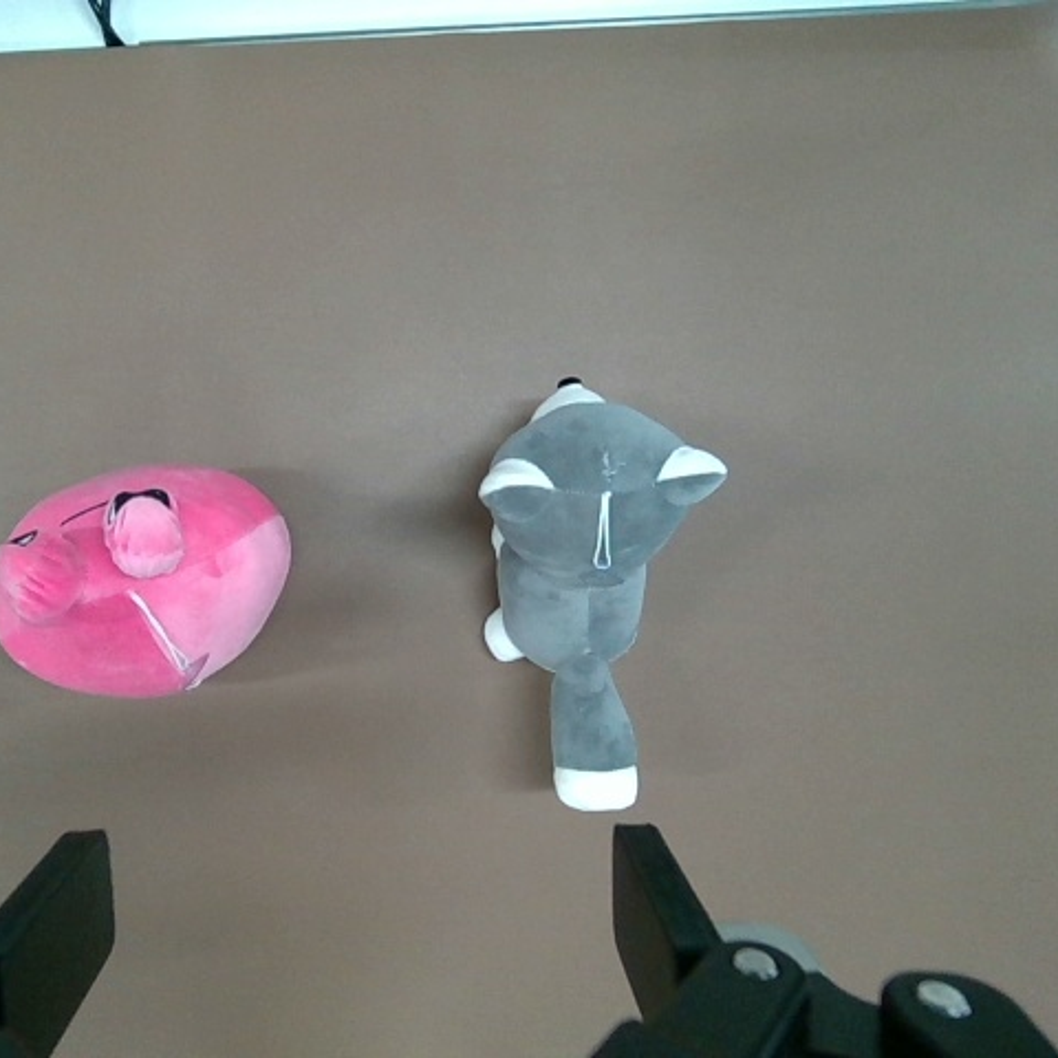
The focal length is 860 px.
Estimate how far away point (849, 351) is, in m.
0.635
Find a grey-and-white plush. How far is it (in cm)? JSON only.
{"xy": [587, 490], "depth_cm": 47.6}
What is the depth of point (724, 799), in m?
0.648
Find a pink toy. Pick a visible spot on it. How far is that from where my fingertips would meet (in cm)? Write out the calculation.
Where the fingertips would meet: at (363, 843), depth ≈ 16.4 cm
Pink toy: at (142, 574), depth ≈ 44.7 cm
Ahead = object depth - fingertip depth = 44.7 - 16.4 = 28.3 cm
Right of the fingertips ≈ -13.5 cm
Down from the fingertips ≈ -3.8 cm
Distance = √(ahead² + right² + down²) = √(28.3² + (-13.5)² + (-3.8)²) = 31.6 cm
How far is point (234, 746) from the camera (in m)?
0.635
